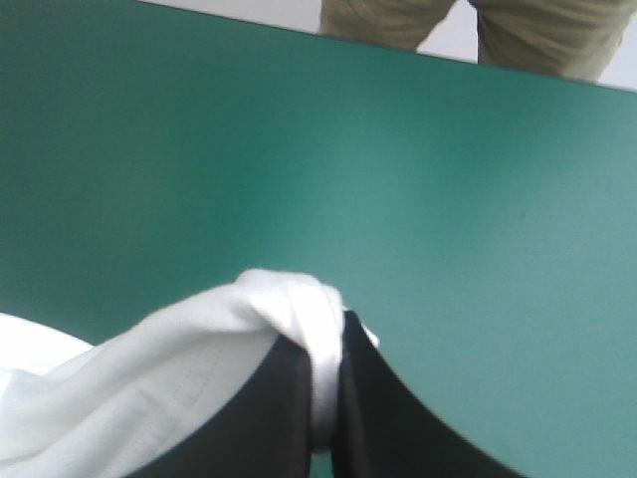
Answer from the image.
What is the depth value of the point at (413, 366)? About 295 mm
Could you estimate how far the point at (433, 286) is from the camera? About 321 mm
Depth reading at the point at (167, 64)? About 442 mm
Say the depth of the point at (608, 421). About 274 mm
Relative to the camera, is the point at (292, 311) farther off than the point at (452, 384)? Nope
